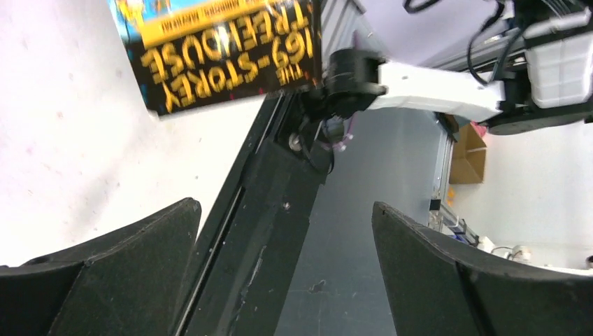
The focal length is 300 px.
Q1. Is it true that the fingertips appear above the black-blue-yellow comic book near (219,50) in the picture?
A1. Nope.

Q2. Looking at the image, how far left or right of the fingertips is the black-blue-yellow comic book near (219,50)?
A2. Looks like 2 in to the left.

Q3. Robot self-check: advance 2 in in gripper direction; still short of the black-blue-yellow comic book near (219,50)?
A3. Yep.

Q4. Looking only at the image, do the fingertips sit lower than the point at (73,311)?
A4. Nope.

